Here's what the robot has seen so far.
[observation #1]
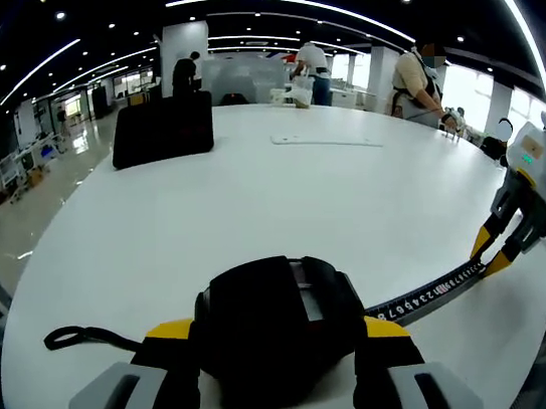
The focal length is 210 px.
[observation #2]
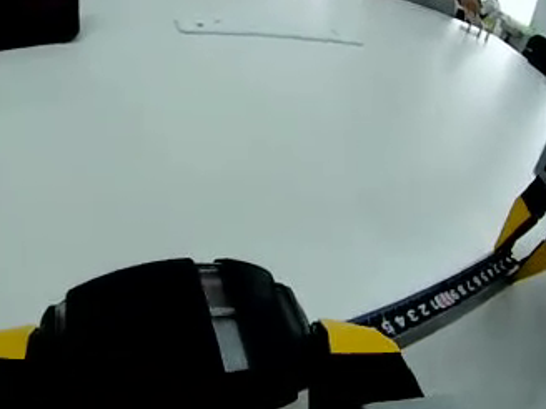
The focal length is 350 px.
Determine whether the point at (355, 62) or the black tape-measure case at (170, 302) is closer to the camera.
The black tape-measure case at (170, 302).
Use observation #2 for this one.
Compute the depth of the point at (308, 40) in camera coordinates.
48.7 cm.
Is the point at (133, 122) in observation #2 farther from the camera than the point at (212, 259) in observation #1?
Yes.
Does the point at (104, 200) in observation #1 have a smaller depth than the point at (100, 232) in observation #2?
No.
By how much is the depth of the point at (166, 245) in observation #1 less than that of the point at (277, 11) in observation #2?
37.2 cm.
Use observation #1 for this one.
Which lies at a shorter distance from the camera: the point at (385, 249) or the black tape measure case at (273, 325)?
The black tape measure case at (273, 325).
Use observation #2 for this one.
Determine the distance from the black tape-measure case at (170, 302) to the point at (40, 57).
36.2 cm.
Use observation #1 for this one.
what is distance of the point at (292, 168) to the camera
36.4 cm.
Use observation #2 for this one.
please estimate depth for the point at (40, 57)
29.4 cm.
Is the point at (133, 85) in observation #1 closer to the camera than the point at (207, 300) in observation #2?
No.
